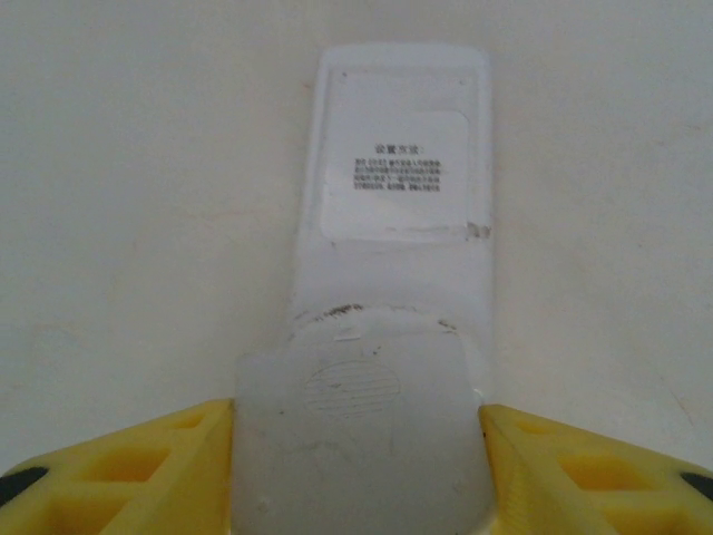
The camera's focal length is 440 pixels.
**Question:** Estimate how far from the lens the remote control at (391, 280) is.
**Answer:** 0.114 m

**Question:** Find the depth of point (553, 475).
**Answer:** 0.063 m

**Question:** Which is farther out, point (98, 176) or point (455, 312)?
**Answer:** point (98, 176)

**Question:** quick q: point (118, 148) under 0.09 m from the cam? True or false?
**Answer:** false

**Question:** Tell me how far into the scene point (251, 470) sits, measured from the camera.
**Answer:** 0.083 m

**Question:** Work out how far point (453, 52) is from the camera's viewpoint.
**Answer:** 0.140 m

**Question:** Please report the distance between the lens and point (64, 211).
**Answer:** 0.147 m

